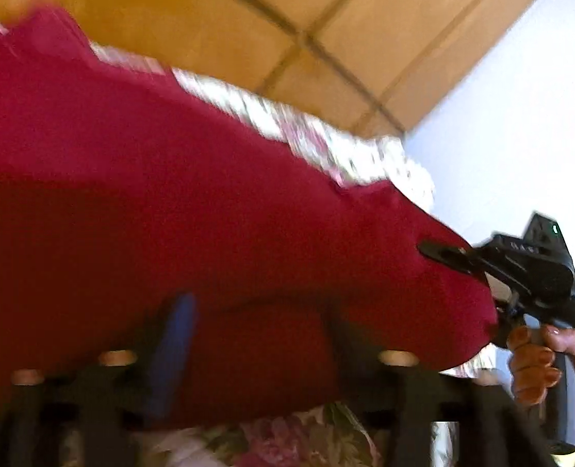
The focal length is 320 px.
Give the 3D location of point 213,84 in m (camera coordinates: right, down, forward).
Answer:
(-0.095, -0.196, 0.378)

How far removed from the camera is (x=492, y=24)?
2.494 ft

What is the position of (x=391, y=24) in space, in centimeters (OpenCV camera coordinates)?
(24.2, -45.7, 56.9)

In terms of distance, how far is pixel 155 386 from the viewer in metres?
0.067

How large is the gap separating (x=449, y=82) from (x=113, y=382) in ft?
4.074

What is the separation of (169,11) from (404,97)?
0.762 metres

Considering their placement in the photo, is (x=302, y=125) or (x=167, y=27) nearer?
(x=167, y=27)

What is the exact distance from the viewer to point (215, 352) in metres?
0.126

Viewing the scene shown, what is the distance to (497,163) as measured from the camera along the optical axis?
96.7cm

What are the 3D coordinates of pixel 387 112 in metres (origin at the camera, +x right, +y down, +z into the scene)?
(0.315, -0.368, 0.896)

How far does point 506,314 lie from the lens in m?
0.231

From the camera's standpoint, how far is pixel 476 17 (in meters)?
0.682

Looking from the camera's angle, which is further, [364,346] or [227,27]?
[227,27]

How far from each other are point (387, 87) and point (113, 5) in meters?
0.711

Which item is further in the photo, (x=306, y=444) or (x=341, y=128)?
(x=341, y=128)

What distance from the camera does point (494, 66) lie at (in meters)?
0.924

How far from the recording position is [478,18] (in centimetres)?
69.1

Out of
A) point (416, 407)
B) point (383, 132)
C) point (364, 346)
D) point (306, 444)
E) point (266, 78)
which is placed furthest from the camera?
point (383, 132)

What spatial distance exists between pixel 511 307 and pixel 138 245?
11.52 inches

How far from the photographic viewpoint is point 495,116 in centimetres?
95.5

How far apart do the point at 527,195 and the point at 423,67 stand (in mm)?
602

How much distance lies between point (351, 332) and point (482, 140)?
1.210 m

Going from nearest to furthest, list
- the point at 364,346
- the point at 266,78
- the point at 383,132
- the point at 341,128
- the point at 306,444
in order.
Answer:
the point at 364,346, the point at 306,444, the point at 266,78, the point at 341,128, the point at 383,132
